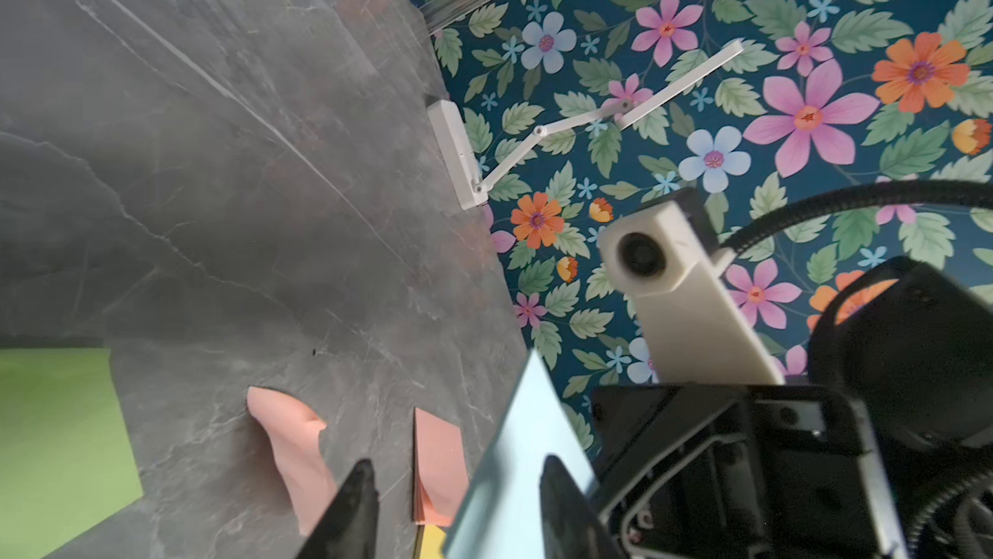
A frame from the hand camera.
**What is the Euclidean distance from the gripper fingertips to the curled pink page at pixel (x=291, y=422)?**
~16.6 cm

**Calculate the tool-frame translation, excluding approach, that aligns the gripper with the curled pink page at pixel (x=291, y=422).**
9.3 cm to the left; 9.6 cm down

